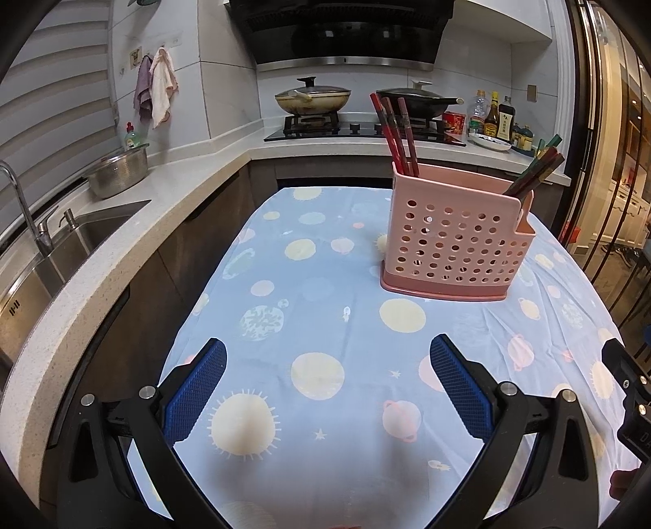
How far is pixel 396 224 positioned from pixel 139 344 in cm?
43.7

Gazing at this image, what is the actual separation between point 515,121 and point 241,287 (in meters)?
1.576

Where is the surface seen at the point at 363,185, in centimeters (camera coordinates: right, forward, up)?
(12.7, 81.9, 26.9)

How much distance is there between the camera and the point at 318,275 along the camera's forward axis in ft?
1.078

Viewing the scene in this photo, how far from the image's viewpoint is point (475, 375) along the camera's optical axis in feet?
0.244

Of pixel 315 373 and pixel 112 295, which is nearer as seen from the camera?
pixel 315 373

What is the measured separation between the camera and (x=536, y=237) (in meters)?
0.396

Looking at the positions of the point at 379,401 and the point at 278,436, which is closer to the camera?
the point at 278,436

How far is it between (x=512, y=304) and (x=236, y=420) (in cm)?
35.3

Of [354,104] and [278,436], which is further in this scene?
[354,104]

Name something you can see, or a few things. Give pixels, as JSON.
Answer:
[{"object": "sink", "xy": [81, 240]}]

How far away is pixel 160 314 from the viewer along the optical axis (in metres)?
0.393

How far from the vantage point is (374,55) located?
881 millimetres

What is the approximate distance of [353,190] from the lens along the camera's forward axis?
51.3cm

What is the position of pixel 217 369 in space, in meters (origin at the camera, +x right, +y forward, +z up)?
(-0.050, 0.100, -0.048)

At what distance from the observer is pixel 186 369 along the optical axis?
0.081m

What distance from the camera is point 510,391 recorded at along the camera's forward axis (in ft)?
0.198

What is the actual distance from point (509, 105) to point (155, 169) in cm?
155.5
